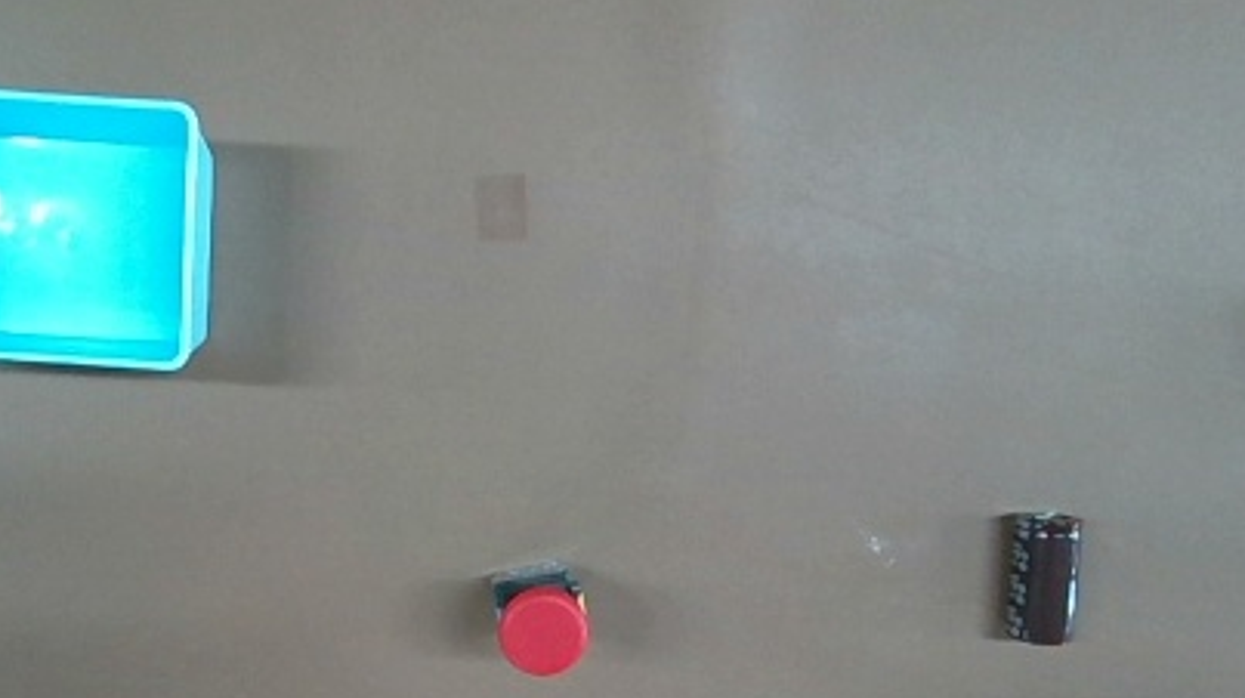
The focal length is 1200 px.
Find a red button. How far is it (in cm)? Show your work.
Pixel: (539, 631)
Endpoints: (498, 630), (588, 630)
Apparent size = 588 - 498 = 90 px
True size ≈ 3.8 cm
Distance = focal length * true size / apparent size = 1200 * 3.8 / 90 = 50.7 cm
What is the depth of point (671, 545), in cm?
58.6
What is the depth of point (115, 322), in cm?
55.9
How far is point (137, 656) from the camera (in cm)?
58.1
